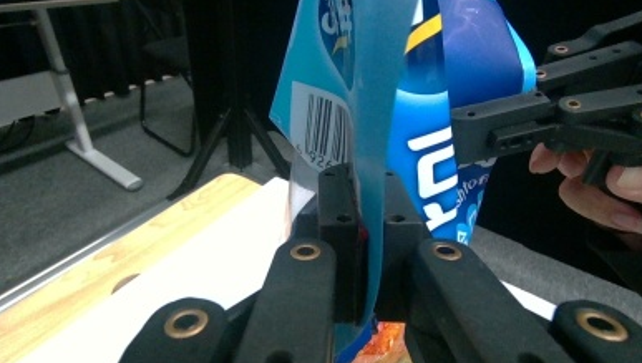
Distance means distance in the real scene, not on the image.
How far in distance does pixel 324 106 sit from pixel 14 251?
148.4 centimetres

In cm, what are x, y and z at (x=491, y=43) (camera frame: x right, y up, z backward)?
(6.4, 5.1, -13.4)

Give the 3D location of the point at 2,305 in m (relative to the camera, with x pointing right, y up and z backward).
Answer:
(-0.913, -0.357, -1.024)

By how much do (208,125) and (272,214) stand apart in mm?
1116

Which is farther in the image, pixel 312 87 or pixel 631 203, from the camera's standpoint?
pixel 631 203

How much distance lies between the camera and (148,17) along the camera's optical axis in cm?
197.1

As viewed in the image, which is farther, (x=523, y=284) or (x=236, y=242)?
(x=523, y=284)

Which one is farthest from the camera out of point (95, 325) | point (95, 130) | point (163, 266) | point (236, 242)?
point (95, 130)

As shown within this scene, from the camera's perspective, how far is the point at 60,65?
4.552 feet

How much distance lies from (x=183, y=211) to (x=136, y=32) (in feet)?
6.578

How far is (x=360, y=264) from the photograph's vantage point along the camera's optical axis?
82 millimetres

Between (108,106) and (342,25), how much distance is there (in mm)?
2316

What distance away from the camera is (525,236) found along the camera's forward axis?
1.258 m

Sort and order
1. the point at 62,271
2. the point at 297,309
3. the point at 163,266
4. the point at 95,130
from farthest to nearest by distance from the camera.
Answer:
the point at 95,130 → the point at 62,271 → the point at 163,266 → the point at 297,309

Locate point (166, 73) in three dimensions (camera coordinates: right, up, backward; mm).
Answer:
(-1024, 715, -2388)

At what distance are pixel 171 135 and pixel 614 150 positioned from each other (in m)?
1.934

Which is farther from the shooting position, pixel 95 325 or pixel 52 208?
pixel 52 208

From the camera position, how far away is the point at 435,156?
0.415 feet

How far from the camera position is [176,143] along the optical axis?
1.777 m

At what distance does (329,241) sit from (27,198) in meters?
1.739

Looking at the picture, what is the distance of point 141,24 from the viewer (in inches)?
82.31

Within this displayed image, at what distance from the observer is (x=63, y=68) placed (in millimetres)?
1403

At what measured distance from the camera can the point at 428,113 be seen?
0.120 meters
